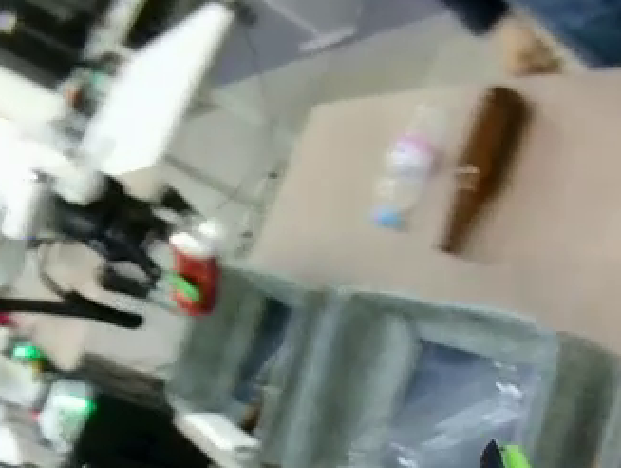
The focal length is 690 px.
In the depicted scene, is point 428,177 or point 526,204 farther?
point 428,177

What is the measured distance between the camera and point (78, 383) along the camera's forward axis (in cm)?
185.3

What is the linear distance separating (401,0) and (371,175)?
2335mm

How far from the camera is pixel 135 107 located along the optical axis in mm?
2416

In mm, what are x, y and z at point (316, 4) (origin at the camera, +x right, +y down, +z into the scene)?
(42, -1276, 3732)

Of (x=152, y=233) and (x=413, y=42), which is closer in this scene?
(x=152, y=233)

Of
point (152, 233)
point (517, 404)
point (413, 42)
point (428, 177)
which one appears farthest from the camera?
point (413, 42)

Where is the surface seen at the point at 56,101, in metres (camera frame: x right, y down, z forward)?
(-2.118, -1.151, 5.526)

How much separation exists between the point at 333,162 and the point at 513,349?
529 millimetres

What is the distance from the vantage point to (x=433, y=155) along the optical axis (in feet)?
2.836

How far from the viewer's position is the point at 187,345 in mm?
999

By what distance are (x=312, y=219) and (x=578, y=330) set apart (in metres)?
0.527

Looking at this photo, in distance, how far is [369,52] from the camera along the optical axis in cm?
309.7

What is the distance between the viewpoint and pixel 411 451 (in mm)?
682

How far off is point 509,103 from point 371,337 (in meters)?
0.304

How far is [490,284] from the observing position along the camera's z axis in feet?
2.307

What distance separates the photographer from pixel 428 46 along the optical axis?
2.711 m

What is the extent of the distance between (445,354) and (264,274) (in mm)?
278

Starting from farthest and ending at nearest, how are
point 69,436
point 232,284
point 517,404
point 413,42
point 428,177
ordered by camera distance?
point 413,42, point 69,436, point 232,284, point 428,177, point 517,404

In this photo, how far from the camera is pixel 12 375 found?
2.030m

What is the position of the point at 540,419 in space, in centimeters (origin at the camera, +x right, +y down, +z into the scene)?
(16.8, 13.0, 47.2)

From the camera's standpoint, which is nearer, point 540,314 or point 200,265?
point 540,314

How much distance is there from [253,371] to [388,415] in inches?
12.59
